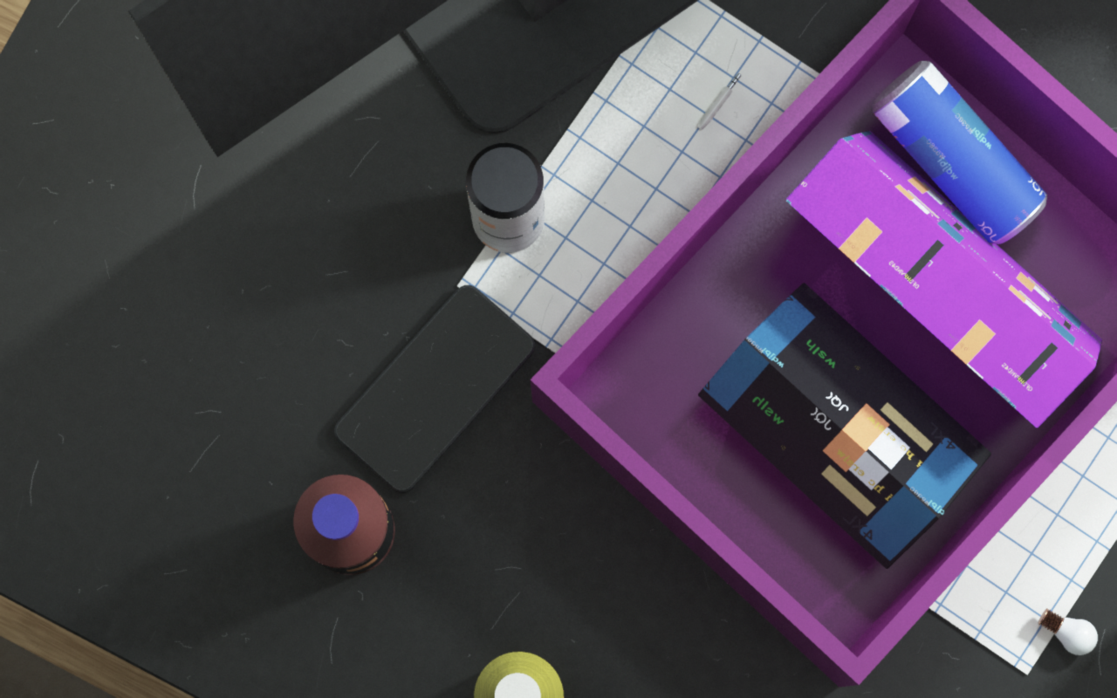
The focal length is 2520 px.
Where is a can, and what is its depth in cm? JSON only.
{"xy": [960, 153], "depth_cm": 175.6}
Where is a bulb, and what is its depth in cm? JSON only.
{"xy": [1071, 632], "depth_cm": 177.6}
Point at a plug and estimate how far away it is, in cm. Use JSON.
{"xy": [717, 103], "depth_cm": 184.7}
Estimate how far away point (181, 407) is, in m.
1.824
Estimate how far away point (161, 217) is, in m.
1.845
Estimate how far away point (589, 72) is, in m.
1.849
